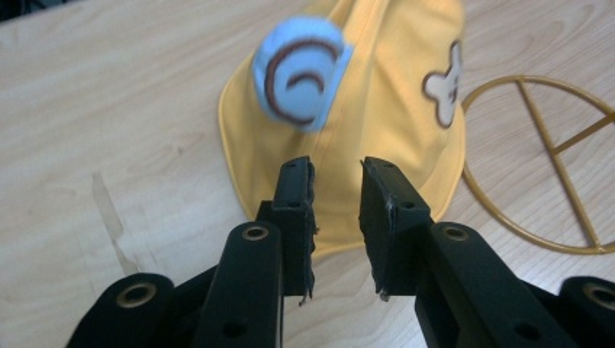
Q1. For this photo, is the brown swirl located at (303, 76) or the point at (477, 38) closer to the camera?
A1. The brown swirl located at (303, 76), by the look of it.

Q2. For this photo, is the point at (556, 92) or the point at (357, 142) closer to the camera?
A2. The point at (357, 142), by the look of it.

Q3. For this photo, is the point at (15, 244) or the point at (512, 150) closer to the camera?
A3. The point at (15, 244), by the look of it.

